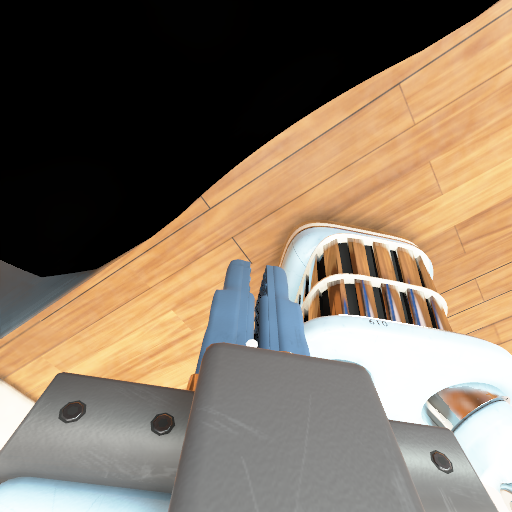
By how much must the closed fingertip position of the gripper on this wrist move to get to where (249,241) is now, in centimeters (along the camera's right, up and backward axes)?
(-2.0, 6.4, -85.4)

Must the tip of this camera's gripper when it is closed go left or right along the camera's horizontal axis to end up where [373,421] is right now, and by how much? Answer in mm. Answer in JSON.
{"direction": "right", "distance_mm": 19}

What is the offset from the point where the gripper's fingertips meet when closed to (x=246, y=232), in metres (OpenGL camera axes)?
(-0.030, 0.094, -0.839)

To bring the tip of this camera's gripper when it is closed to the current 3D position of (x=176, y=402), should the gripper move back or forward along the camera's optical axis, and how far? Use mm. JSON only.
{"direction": "back", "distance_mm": 92}

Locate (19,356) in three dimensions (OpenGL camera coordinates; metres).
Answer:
(-1.006, -0.427, -1.275)

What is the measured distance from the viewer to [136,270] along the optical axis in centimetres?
107.1

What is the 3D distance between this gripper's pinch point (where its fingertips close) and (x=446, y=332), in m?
0.598

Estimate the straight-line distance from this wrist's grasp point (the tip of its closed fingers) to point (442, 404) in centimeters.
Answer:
63.1

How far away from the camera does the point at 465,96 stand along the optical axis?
806 mm

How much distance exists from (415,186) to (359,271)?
1.258ft

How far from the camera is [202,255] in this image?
3.409ft

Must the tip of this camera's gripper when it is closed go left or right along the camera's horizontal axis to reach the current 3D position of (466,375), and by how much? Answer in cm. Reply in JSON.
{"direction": "right", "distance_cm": 41.0}

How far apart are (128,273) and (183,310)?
0.796ft

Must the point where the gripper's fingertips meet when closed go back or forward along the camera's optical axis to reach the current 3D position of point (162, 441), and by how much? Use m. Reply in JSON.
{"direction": "back", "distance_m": 0.100}

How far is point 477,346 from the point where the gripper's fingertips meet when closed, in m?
0.620

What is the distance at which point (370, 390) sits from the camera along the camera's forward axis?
5.1 cm

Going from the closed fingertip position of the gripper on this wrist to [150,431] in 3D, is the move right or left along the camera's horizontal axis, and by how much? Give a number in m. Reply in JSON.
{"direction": "left", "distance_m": 0.019}

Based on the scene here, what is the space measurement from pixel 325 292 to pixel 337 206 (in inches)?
13.00

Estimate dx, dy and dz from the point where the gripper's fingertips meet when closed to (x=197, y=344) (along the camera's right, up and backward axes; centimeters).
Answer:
(-23.8, -34.7, -106.9)

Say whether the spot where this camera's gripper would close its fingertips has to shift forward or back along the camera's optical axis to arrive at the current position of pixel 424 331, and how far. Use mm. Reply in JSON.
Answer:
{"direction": "forward", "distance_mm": 426}
